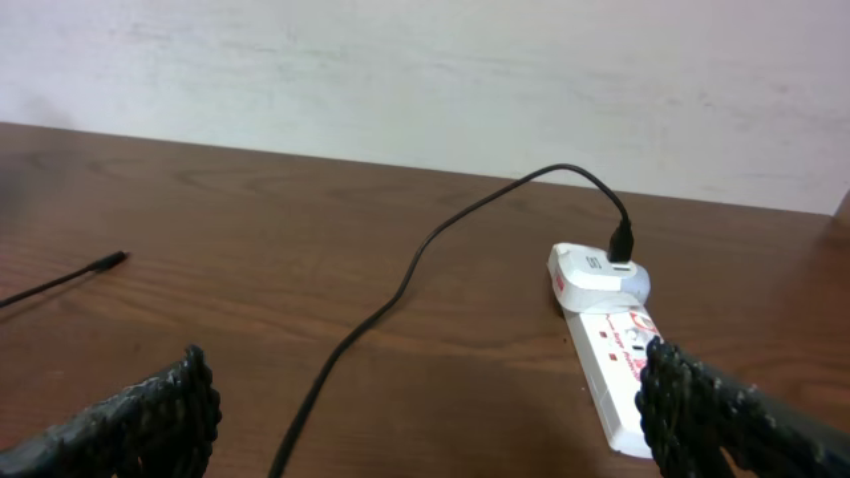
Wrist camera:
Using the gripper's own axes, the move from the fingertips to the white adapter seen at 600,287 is 134 mm right, 98 mm down and 208 mm forward.
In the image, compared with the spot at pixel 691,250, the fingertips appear lower.
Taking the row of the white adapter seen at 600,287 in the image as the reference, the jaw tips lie below it.
